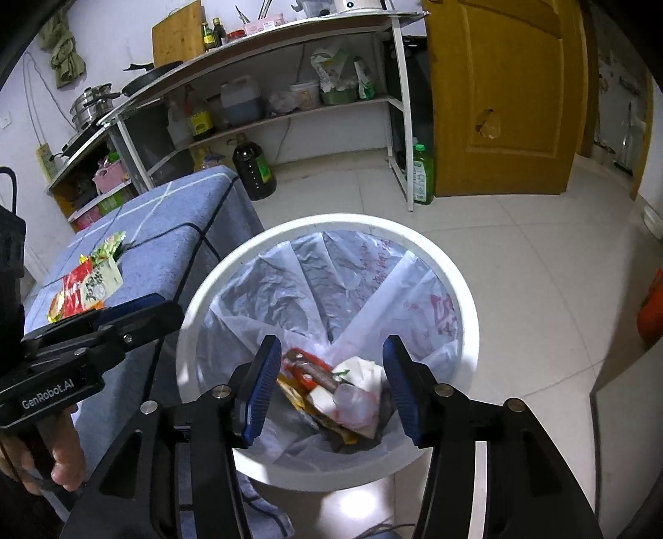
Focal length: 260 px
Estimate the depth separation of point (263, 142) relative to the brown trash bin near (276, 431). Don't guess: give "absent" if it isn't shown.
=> absent
